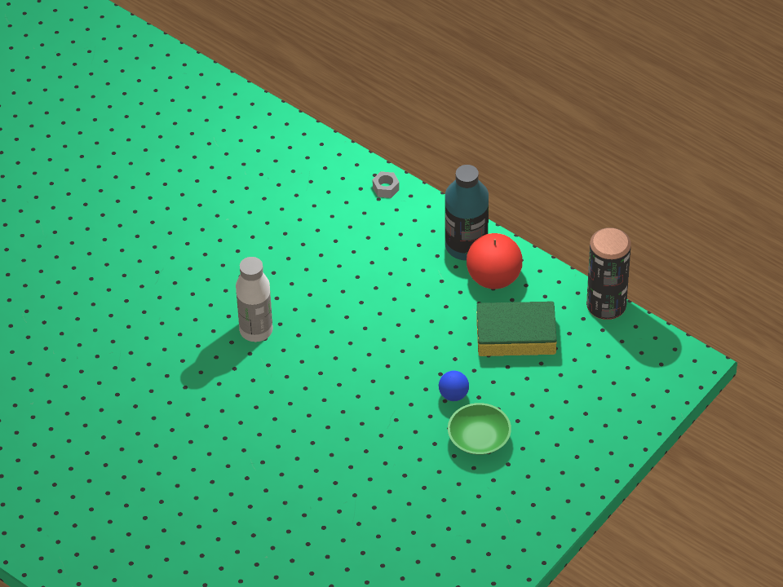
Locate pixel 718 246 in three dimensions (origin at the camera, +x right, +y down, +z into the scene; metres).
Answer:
(0.553, -0.079, 5.092)

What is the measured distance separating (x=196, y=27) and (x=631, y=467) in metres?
1.853

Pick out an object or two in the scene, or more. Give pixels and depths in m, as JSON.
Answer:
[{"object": "can", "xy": [608, 273], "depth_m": 3.920}, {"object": "nut", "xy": [386, 179], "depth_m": 4.151}]

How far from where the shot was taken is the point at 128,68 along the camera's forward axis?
4.301 metres

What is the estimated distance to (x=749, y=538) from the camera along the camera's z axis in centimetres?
471.7

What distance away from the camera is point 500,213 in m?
5.145

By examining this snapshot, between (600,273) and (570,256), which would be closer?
(600,273)

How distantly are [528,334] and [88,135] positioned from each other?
0.717m

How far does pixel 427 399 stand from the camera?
3.921 m

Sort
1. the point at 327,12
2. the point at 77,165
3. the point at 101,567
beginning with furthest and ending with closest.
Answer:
the point at 327,12
the point at 77,165
the point at 101,567

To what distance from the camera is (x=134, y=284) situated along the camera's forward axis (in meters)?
4.049

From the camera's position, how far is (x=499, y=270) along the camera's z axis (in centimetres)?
398.7

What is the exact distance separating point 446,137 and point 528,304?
131.4 cm

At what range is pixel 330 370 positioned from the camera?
3953 millimetres

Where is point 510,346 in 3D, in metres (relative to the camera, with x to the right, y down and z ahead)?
(0.156, 0.070, 3.948)

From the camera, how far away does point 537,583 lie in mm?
3739

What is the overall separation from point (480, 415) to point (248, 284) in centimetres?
34.5

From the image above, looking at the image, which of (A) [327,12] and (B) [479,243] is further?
(A) [327,12]
